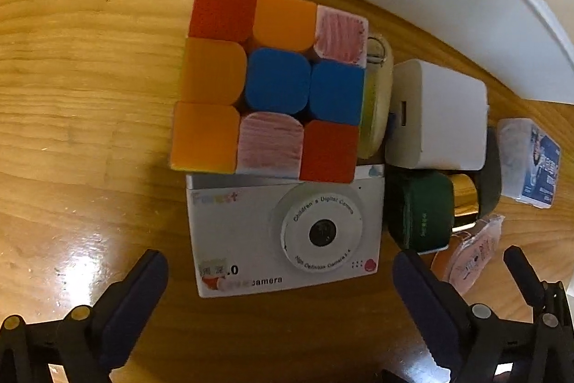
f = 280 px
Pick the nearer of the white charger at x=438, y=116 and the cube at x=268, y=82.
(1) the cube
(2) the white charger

(1) the cube

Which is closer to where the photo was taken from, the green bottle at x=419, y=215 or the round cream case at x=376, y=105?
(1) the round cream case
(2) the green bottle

(1) the round cream case

